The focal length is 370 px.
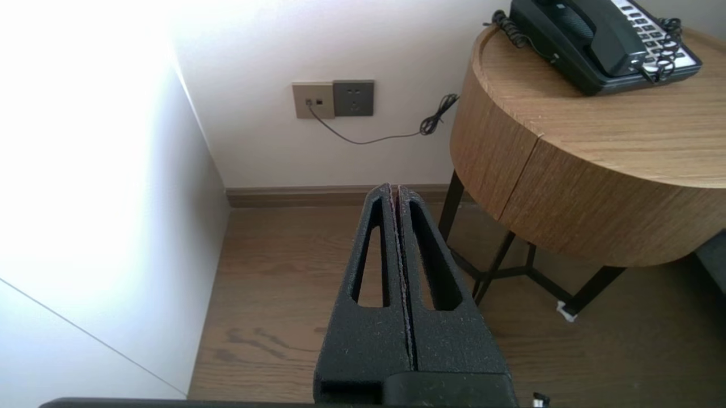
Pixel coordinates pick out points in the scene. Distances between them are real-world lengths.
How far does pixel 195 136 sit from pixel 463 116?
60.5 cm

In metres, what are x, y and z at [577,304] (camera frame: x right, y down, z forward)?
(0.474, 0.211, 0.808)

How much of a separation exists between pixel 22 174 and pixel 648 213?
663 millimetres

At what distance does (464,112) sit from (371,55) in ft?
0.986

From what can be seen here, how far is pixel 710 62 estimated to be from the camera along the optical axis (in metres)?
0.500

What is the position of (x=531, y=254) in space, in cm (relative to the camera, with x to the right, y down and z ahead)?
(40.1, 10.8, 87.3)

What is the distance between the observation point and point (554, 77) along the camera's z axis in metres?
0.473

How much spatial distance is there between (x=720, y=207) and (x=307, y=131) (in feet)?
2.384

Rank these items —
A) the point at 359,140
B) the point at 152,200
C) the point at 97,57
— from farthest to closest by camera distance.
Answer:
1. the point at 359,140
2. the point at 152,200
3. the point at 97,57

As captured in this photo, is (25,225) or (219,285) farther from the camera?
(219,285)

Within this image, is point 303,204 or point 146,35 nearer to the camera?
point 146,35

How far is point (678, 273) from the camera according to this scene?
0.892m

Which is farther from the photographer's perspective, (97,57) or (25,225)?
(97,57)

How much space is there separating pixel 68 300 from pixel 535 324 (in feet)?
2.810

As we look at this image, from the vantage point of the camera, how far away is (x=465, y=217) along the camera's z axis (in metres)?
1.030

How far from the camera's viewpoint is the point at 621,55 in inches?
16.01

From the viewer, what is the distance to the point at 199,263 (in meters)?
0.837

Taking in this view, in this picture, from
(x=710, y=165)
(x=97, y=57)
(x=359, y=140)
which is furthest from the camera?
(x=359, y=140)

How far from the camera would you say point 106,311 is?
1.709ft

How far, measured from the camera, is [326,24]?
0.671 m

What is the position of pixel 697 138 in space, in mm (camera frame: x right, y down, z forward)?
(371, -79, 402)

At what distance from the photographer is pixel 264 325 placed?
2.763ft

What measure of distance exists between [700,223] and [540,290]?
526mm
